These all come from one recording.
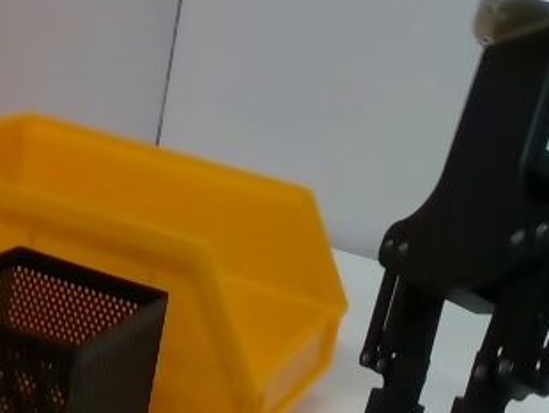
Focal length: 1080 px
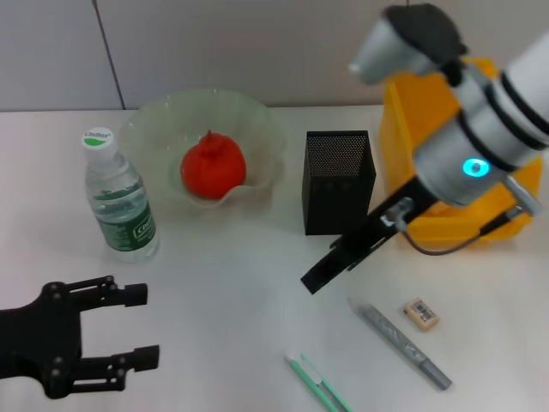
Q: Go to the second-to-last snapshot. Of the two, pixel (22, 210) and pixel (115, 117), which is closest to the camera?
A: Should be pixel (22, 210).
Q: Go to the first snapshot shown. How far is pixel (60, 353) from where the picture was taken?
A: It's 380 mm away.
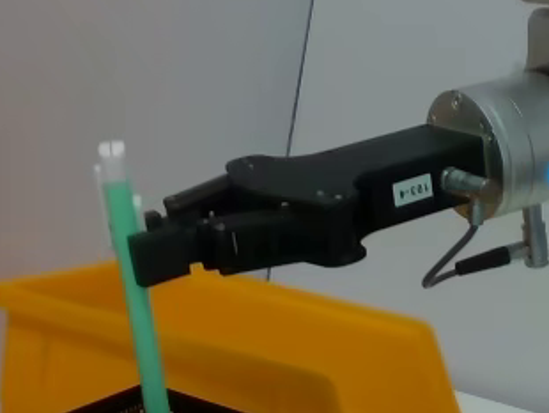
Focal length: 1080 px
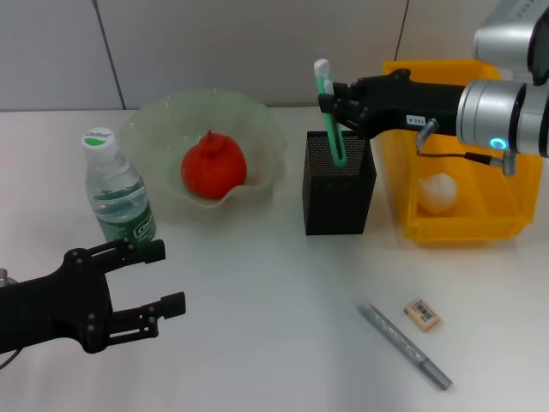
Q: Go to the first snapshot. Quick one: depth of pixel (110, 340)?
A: It's about 402 mm away.
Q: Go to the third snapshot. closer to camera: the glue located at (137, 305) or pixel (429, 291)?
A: Looks like the glue located at (137, 305).
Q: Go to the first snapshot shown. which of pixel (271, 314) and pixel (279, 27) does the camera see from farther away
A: pixel (279, 27)
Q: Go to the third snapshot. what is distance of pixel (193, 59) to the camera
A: Around 787 mm.
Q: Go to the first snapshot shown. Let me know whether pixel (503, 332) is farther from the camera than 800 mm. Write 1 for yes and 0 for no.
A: 0
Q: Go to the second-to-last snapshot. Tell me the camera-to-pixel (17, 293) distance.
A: It's 525 mm away.
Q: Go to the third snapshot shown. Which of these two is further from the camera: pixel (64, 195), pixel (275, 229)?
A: Looks like pixel (64, 195).
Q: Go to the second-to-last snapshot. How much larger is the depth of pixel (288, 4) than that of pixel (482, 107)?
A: My estimate is 467 mm.
